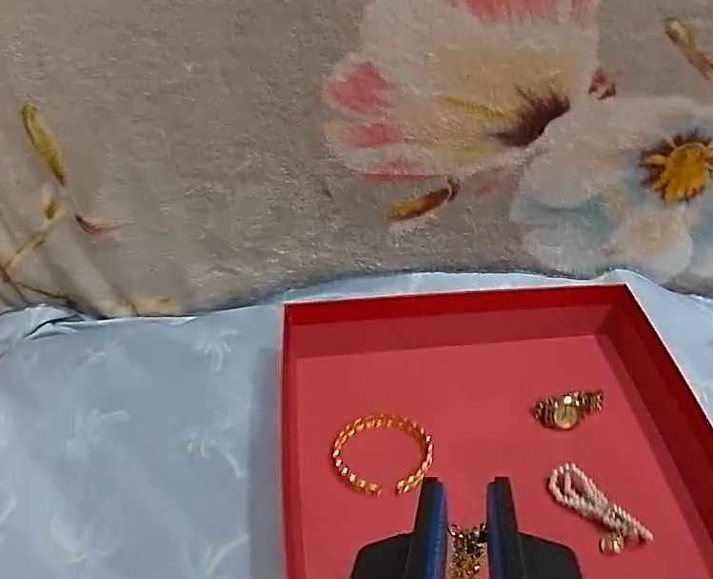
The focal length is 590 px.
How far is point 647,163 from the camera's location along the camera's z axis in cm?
38.8

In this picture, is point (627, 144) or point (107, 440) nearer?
point (107, 440)

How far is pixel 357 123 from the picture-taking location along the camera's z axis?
388mm

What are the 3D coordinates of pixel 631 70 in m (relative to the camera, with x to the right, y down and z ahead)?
(0.177, -0.152, 0.343)

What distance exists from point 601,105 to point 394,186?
15.8 cm

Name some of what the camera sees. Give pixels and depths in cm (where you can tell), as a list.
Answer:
- small gold watch (567, 409): 34.7 cm
- gold twisted bangle (382, 454)
- grey floral blanket (465, 9): 32.9 cm
- pearl bracelet (596, 507)

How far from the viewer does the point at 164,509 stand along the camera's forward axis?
0.316m

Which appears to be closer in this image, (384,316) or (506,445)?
(506,445)

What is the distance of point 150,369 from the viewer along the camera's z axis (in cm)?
41.0

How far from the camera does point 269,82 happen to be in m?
0.368

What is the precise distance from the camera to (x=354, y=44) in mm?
349

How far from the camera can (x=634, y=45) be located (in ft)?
1.083

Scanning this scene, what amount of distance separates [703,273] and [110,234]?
0.509m

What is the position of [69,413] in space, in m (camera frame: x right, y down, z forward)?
(-0.205, 0.081, 0.370)

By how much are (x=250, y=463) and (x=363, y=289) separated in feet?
0.593

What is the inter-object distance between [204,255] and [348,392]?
172mm

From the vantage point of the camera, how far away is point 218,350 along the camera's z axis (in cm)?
43.3
